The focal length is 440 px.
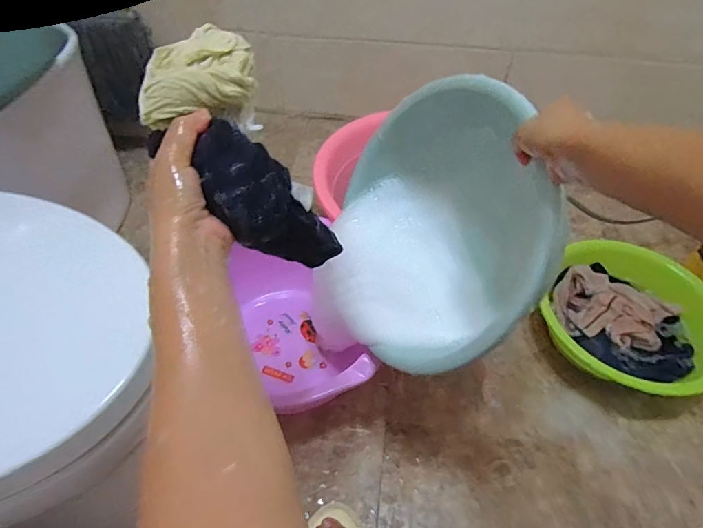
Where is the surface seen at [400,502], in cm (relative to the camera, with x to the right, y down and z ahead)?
(7.8, 38.2, 69.3)

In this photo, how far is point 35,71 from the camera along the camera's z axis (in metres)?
0.706

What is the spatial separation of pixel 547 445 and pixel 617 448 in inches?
4.53

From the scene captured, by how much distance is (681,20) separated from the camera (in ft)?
3.523

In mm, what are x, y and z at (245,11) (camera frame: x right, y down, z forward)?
(-274, -647, 1128)

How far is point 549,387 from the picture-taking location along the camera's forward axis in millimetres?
820

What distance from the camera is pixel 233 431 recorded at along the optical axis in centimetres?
24.7

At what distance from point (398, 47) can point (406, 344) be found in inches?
35.69

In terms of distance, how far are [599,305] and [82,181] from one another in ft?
3.295

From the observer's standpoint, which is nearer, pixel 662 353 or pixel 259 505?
pixel 259 505

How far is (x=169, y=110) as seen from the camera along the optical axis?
0.330 metres

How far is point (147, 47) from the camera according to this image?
98.2 cm

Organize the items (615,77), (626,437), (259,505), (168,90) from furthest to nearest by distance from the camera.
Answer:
(615,77) > (626,437) > (168,90) > (259,505)

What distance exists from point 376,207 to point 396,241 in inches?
2.68

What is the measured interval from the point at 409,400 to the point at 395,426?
0.183 ft

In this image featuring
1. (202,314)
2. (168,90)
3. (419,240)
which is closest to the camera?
(202,314)

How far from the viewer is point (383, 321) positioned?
2.069 feet

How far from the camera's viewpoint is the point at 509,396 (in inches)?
31.60

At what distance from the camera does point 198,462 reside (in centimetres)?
22.8

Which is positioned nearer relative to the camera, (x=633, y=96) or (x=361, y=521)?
(x=361, y=521)

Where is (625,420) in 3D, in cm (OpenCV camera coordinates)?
(48.0, 27.4, 77.3)

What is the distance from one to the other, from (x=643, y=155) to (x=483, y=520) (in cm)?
60.1

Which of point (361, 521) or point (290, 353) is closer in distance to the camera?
point (361, 521)
